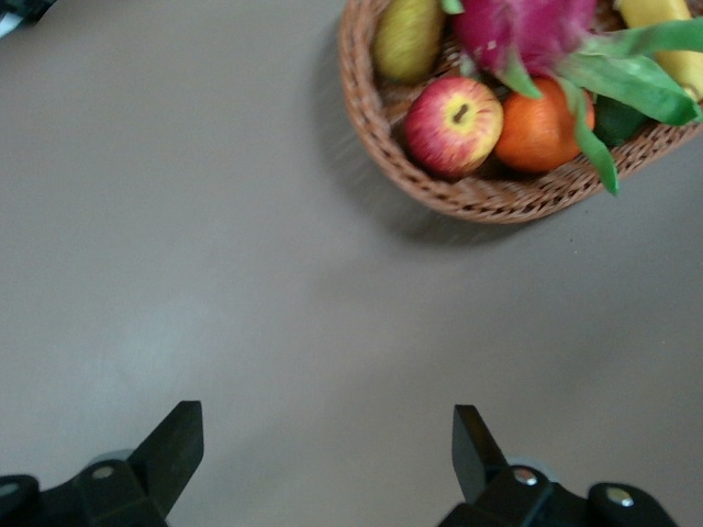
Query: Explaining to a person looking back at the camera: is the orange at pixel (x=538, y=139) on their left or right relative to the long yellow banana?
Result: Right.
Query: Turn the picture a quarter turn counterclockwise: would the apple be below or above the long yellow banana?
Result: Below.
